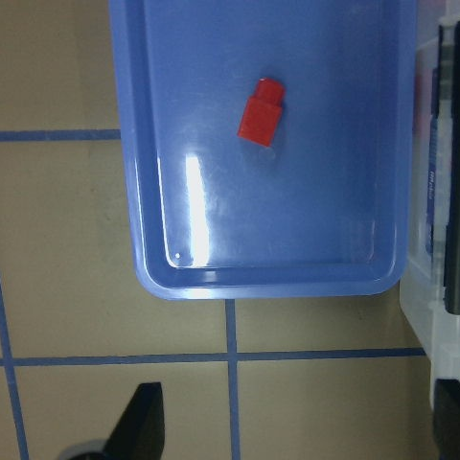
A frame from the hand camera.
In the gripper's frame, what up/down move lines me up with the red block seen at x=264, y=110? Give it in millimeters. 138 mm up
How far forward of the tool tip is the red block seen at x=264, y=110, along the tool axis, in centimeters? 25.3 cm
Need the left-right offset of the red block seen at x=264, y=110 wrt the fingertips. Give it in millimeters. 12 mm to the left
